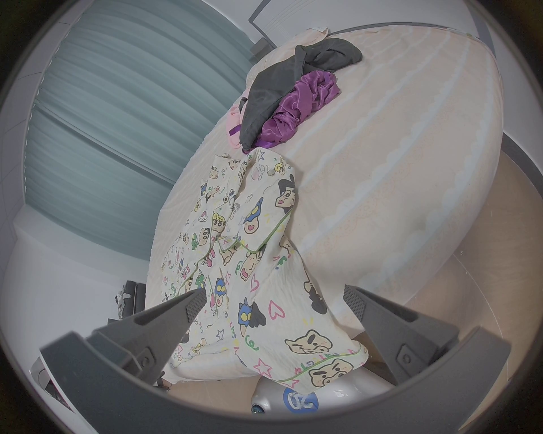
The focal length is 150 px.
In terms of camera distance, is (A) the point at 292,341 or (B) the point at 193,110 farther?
(B) the point at 193,110

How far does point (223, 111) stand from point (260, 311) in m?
1.711

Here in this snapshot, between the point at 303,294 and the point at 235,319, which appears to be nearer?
the point at 303,294

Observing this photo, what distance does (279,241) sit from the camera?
17.9 cm

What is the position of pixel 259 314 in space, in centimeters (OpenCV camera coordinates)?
(-1.3, 10.9, 14.7)

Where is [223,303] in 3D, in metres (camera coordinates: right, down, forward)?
(-0.078, 0.141, 0.212)

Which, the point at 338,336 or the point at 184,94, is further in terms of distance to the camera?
the point at 184,94

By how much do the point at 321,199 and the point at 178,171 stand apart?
1.776 m

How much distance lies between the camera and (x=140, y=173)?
126.7cm

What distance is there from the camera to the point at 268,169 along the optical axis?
0.879ft

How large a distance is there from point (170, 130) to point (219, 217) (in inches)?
60.05

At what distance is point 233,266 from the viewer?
8.77 inches

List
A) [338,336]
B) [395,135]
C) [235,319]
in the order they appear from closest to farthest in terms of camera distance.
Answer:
[338,336] < [395,135] < [235,319]

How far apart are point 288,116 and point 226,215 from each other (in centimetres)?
24.5

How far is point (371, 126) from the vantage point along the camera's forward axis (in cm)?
16.2

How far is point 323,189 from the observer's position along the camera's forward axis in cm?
18.3

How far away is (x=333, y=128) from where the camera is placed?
0.688 feet

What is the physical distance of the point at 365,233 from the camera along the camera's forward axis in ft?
0.428

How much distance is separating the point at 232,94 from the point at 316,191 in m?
1.644

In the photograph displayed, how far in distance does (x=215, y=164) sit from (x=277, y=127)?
219 mm

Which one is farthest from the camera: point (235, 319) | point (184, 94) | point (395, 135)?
point (184, 94)

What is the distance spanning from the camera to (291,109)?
25.5cm

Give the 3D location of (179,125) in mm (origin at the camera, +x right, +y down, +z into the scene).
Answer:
(-922, -922, 1175)
